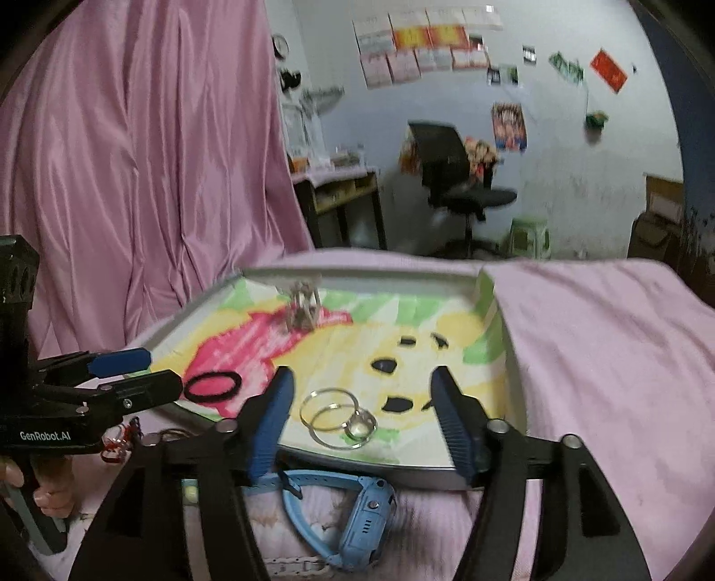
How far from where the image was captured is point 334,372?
232 millimetres

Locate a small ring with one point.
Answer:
(361, 423)

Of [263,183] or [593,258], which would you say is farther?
[593,258]

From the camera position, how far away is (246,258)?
0.834 m

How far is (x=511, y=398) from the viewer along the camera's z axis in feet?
0.529

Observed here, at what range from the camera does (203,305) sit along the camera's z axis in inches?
12.94

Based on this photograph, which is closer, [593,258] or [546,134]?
[546,134]

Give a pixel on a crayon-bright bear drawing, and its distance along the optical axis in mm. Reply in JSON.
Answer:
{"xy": [402, 358], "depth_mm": 241}

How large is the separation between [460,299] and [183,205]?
2.877ft

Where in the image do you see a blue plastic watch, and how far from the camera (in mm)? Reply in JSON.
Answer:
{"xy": [353, 514], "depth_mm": 103}

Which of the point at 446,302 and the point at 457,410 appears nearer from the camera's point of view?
the point at 457,410

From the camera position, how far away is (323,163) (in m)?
1.426

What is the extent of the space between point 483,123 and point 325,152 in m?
1.219

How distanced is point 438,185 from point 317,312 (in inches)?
57.21

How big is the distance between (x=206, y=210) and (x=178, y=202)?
0.108m

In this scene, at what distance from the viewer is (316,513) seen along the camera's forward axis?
0.402 feet

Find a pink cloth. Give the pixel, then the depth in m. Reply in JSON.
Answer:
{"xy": [594, 340], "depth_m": 0.204}

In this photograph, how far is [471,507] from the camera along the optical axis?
0.113m

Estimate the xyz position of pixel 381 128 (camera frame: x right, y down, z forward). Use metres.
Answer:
(0.161, -1.276, 1.739)

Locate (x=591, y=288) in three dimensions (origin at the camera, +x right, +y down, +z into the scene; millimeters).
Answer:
(329, -18, 286)

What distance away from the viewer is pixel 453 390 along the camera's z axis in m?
0.095
